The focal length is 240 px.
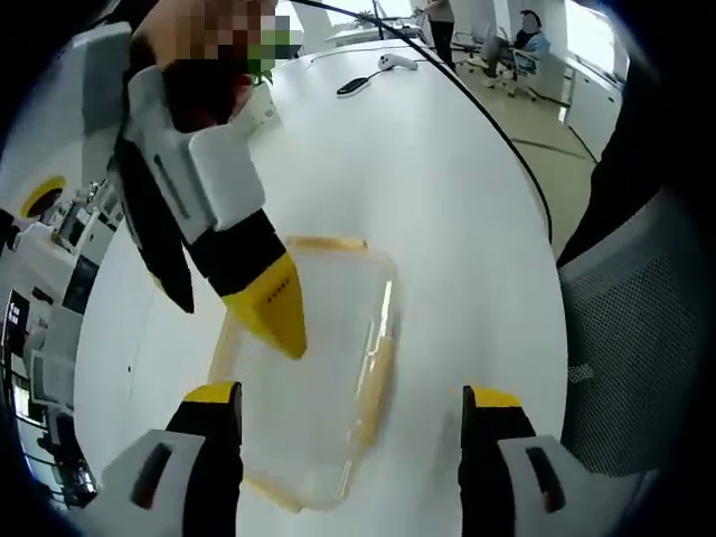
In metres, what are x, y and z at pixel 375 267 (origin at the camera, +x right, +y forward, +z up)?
(0.019, 0.225, 0.008)

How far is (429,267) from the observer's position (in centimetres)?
21.3

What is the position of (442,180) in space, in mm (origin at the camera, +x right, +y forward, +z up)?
(106, 257, 116)

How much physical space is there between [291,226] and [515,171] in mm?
305

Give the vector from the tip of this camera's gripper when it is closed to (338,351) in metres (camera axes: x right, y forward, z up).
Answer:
(-0.012, 0.073, -0.015)

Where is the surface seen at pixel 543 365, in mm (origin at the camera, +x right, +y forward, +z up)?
(164, 147, -77)

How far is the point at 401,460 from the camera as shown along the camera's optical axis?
14.4 centimetres

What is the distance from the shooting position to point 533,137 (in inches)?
54.04

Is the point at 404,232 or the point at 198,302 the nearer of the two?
the point at 404,232

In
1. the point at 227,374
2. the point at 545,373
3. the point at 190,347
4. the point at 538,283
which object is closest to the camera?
the point at 545,373

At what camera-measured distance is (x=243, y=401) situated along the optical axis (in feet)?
0.63

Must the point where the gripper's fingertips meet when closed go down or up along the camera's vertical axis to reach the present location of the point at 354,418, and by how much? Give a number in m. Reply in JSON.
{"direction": "down", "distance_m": 0.066}

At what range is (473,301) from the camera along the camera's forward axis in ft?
0.62

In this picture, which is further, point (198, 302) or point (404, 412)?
point (198, 302)

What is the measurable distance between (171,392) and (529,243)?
1.512 ft

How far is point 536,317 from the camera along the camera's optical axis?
0.17 metres

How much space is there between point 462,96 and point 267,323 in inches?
21.91

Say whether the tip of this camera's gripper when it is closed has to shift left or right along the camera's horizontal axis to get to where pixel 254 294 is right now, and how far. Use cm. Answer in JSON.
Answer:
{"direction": "left", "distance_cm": 3.0}

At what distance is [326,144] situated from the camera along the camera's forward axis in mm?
345

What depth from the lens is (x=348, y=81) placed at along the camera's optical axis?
0.51 m

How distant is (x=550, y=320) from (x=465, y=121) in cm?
34.2

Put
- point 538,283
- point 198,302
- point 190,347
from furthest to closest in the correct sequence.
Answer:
point 198,302, point 190,347, point 538,283

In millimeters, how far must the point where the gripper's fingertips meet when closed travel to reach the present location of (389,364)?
70

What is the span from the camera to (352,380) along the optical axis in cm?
18.3

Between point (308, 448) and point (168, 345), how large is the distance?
24.0 cm

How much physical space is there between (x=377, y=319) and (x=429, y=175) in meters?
0.19
